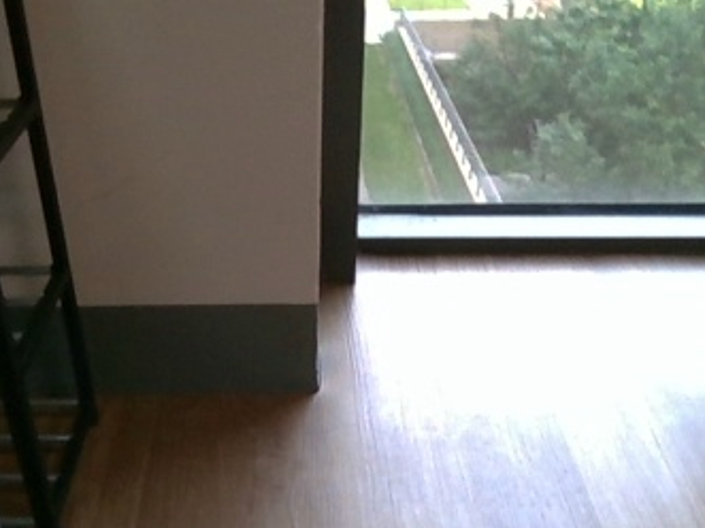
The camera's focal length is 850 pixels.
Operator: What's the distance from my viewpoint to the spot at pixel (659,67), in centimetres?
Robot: Roughly 121.4 cm
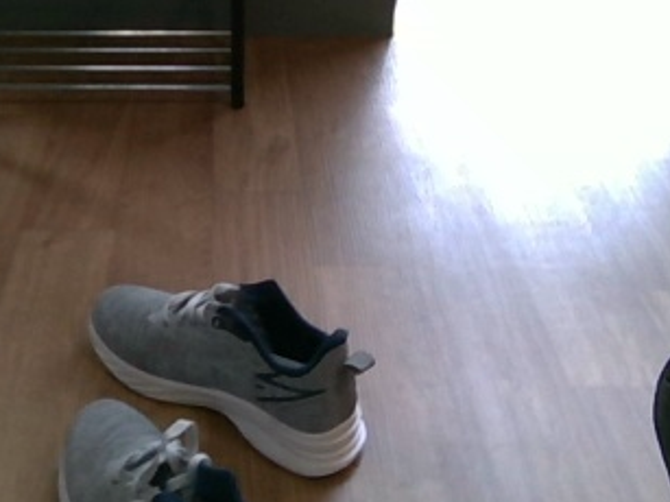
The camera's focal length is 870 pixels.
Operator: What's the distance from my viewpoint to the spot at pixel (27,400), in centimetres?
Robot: Roughly 73.2 cm
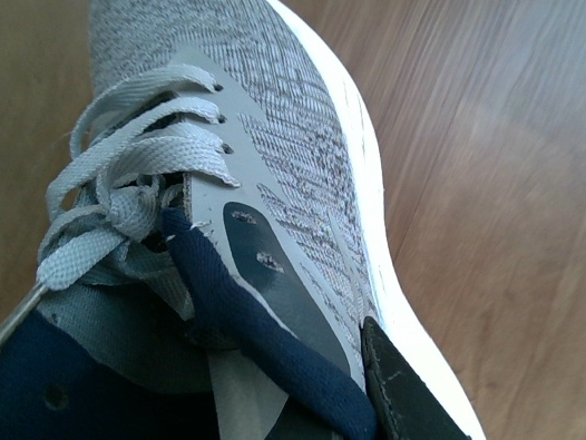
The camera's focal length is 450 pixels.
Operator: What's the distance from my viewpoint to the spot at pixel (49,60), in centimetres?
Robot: Roughly 30.0 cm
